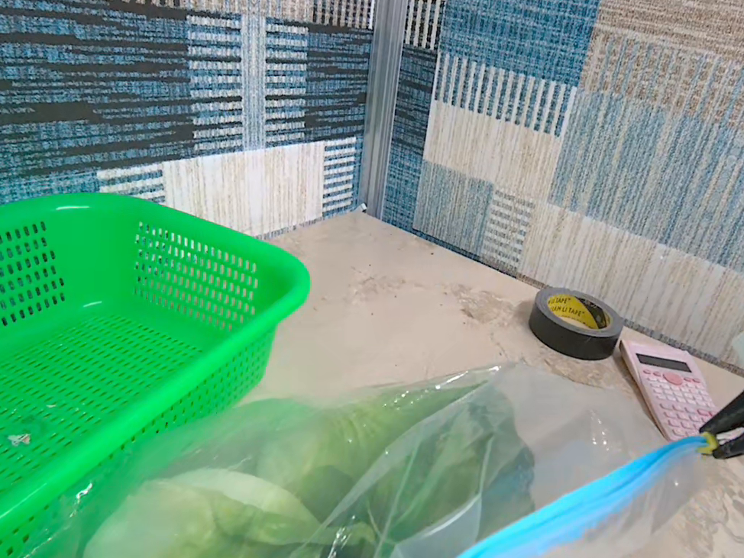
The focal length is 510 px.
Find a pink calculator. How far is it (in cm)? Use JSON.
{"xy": [667, 372], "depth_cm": 56.3}
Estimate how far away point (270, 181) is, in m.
0.694
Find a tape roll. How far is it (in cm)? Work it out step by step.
Position in the image: (591, 341)
Opposite edges: (533, 309), (618, 340)
Apparent size = √((618 - 533)² + (340 - 309)²) = 90 px
Physical size ≈ 9.9 cm
Distance from the camera = focal length × physical size / apparent size = 510 × 9.9 / 90 = 56.1 cm
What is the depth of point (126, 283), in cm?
48.3
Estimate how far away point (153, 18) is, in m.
0.497
